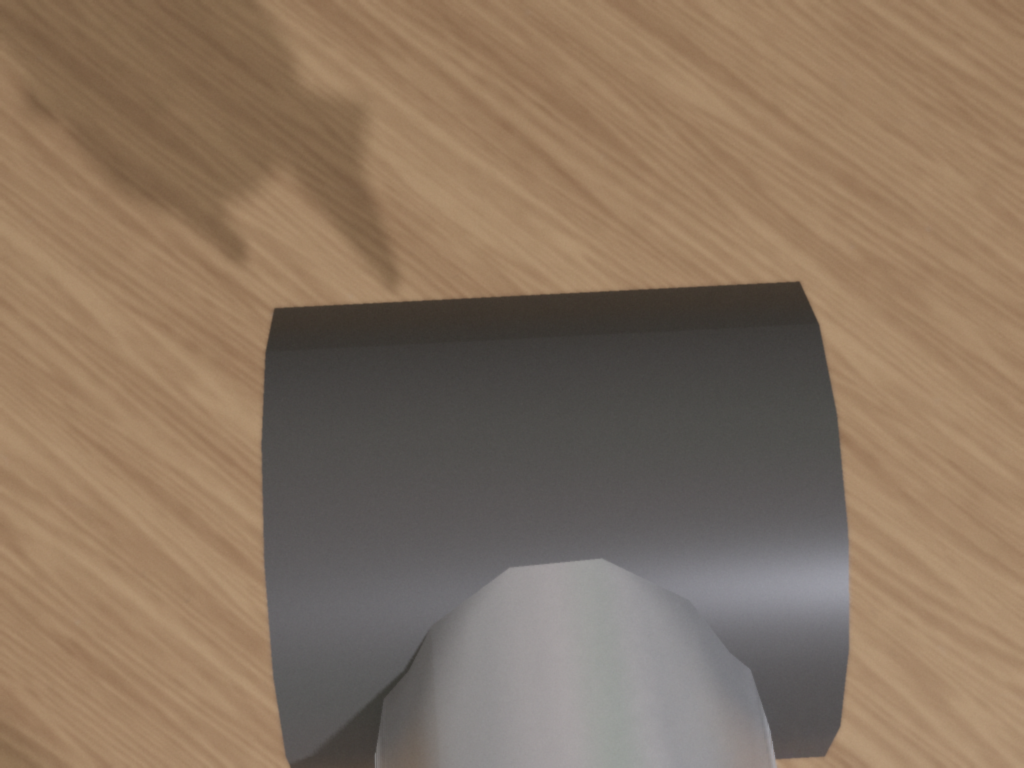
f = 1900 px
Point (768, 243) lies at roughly 81 centimetres from the camera.
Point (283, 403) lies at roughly 24 centimetres from the camera.
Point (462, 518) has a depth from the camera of 23 centimetres.
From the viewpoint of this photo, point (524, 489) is 23 centimetres away.
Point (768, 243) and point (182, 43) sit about 27 centimetres from each other.
